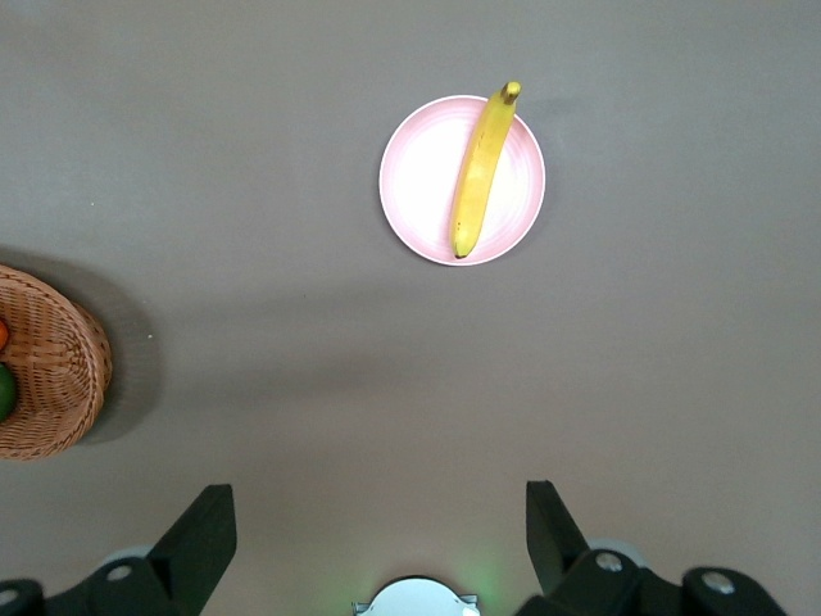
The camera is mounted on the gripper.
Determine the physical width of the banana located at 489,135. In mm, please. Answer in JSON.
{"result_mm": 38}
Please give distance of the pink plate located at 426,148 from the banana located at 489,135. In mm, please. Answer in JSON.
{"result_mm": 80}
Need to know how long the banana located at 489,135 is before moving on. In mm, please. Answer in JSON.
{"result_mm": 182}
